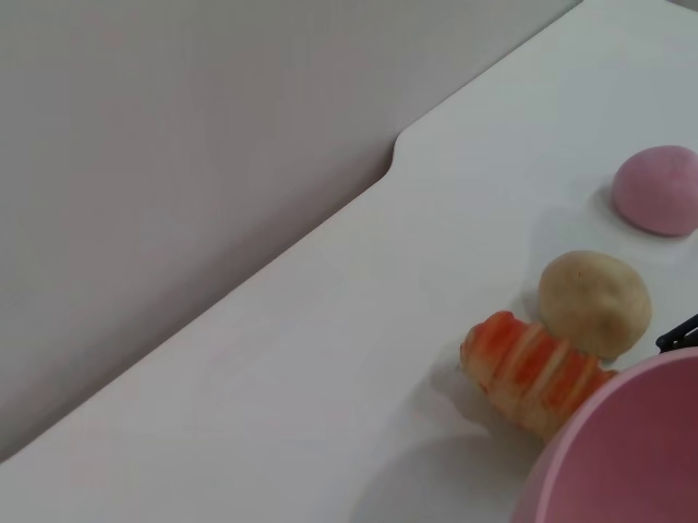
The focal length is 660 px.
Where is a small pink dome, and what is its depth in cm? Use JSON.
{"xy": [657, 187], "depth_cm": 44.8}
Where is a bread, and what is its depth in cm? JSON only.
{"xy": [533, 365], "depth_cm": 32.5}
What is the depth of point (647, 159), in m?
0.46
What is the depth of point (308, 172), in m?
0.46
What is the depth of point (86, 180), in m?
0.32
